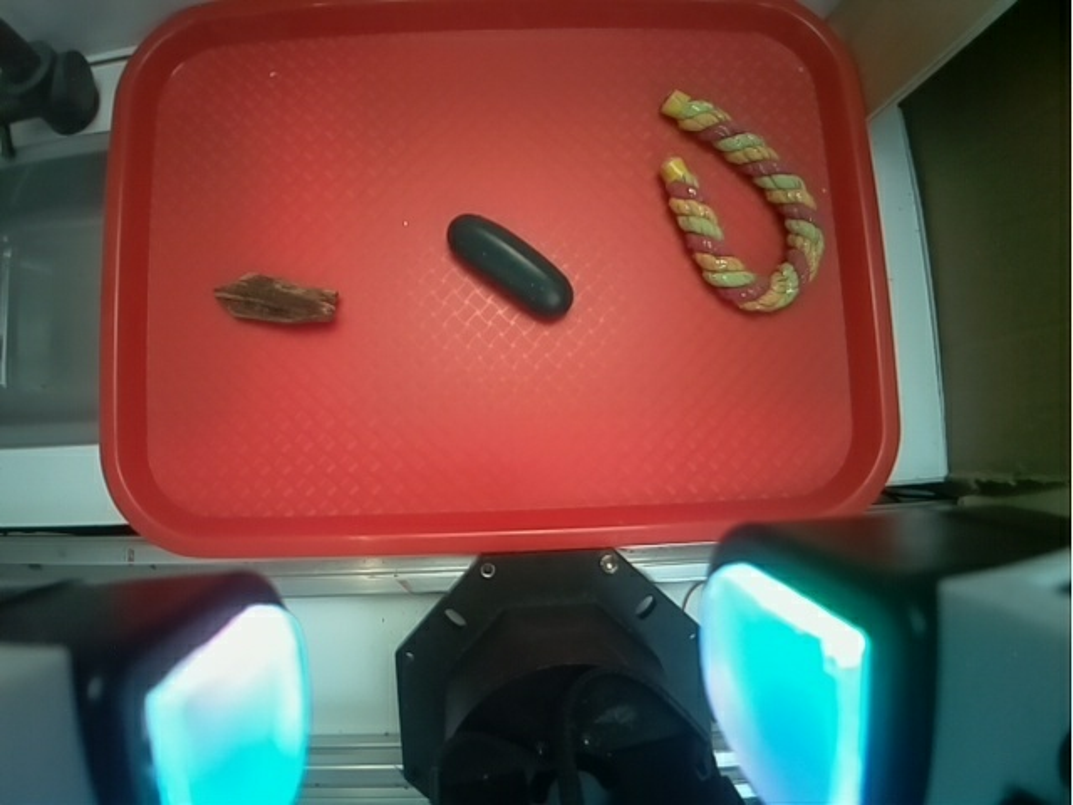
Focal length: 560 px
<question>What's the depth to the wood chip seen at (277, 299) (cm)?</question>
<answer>roughly 27.6 cm</answer>
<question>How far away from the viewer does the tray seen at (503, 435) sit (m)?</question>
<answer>roughly 0.287 m</answer>
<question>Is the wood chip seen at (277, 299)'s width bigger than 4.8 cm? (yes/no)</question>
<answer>no</answer>
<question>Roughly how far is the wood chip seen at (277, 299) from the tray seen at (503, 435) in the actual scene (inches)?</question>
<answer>roughly 5.3 in</answer>
